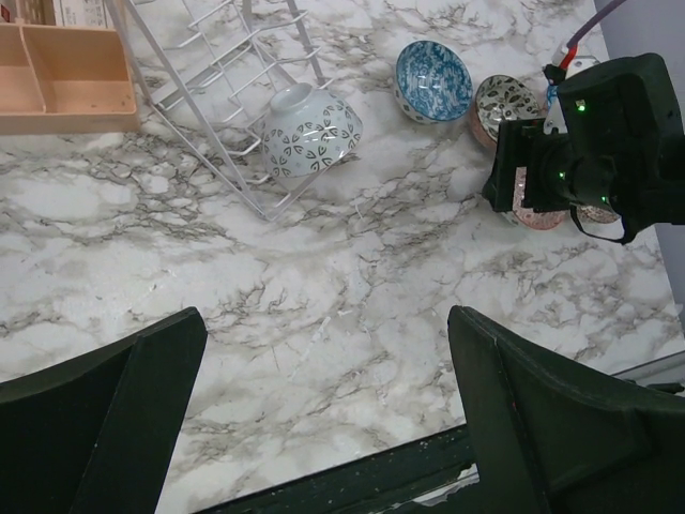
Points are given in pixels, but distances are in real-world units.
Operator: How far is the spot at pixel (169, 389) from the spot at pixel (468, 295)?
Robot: ~0.522 m
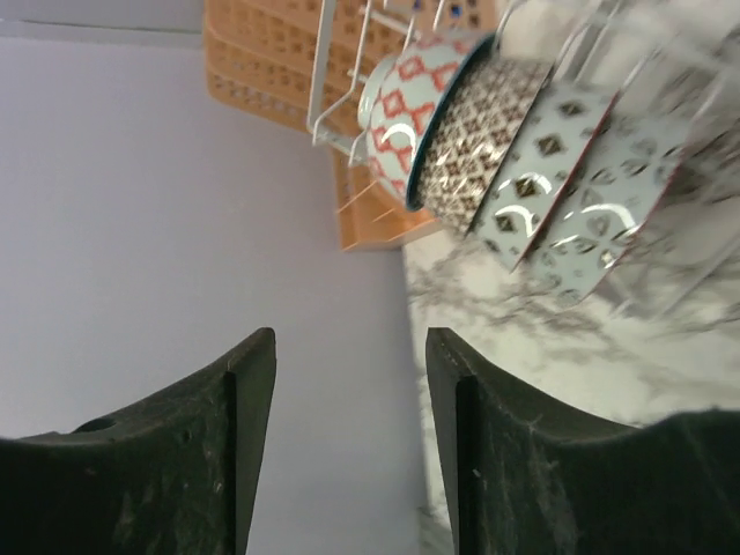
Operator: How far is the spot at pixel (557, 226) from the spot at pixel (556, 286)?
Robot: ~0.038 m
